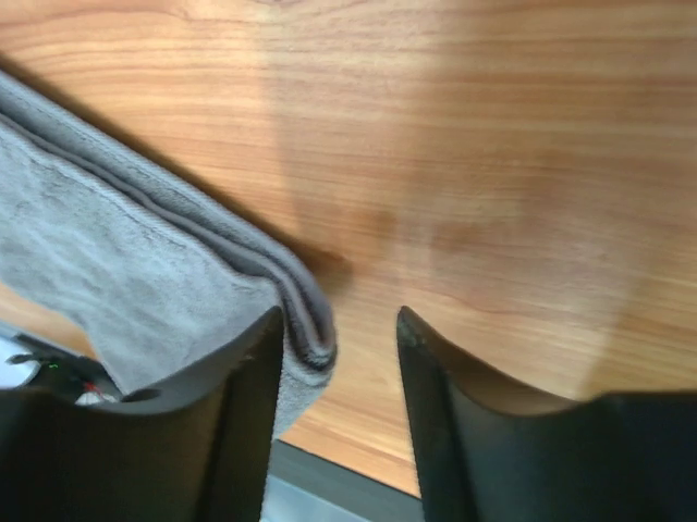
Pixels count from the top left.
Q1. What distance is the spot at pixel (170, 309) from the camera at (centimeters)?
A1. Roughly 21.6 cm.

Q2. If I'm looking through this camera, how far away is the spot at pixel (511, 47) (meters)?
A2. Roughly 0.093 m.

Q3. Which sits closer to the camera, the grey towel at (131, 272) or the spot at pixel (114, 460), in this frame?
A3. The spot at pixel (114, 460).

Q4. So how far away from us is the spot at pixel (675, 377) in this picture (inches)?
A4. Roughly 5.4 in.

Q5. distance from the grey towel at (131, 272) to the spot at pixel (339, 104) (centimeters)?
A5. Roughly 14.7 cm.

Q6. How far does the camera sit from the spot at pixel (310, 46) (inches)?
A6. Roughly 4.4 in.

